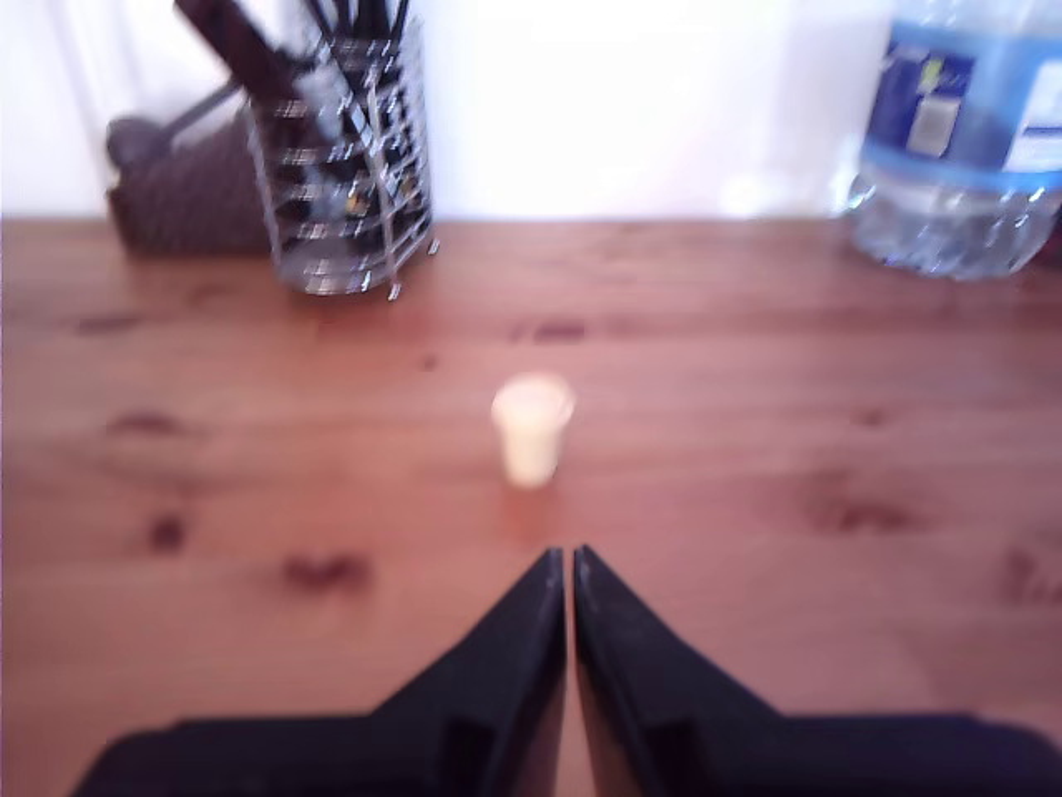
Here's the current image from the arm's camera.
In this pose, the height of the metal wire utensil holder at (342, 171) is 15.0 cm.
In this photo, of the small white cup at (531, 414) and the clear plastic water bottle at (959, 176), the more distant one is the clear plastic water bottle.
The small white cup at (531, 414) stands 4.3 cm high.
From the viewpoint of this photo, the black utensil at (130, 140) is 53.9 cm away.
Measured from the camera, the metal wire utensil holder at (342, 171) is 47.8 cm away.
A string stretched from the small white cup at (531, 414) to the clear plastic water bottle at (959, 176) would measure 40.3 cm.
